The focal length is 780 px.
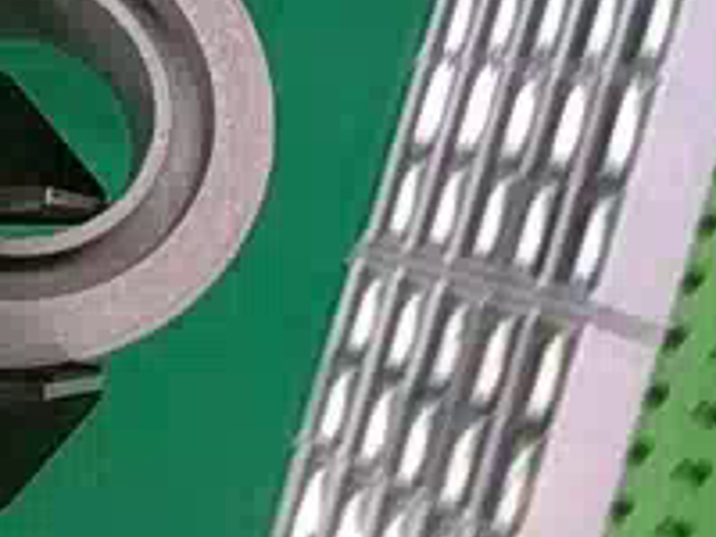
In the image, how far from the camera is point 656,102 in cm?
51.4

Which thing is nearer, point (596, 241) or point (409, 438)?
point (596, 241)

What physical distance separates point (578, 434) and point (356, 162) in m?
0.275

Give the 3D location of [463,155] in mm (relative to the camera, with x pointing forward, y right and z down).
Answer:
(602, 83, -88)

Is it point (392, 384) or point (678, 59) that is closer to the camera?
point (678, 59)

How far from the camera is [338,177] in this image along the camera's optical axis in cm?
62.5

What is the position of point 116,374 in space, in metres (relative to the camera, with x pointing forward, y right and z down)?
(0.518, -0.157, 0.070)

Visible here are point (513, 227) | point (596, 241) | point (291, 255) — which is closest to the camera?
point (596, 241)

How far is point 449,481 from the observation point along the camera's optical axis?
0.550 metres

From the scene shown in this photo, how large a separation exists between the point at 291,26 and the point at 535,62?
182mm

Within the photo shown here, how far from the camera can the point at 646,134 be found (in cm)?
51.4

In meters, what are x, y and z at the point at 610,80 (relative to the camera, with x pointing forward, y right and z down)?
(0.538, 0.179, -0.133)

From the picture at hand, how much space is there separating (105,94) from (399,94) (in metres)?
0.264

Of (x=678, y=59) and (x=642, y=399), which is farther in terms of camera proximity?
(x=642, y=399)

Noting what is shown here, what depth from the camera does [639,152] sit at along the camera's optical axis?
0.512m

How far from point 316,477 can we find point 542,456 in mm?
202

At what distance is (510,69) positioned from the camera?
1.944ft

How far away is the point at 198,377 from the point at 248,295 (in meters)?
0.070

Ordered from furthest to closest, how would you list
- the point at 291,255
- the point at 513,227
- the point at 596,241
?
1. the point at 291,255
2. the point at 513,227
3. the point at 596,241

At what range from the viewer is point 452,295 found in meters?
0.580

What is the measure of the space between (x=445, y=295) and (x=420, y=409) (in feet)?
0.289

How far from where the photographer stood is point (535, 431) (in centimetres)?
51.6

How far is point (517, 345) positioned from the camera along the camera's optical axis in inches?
21.05
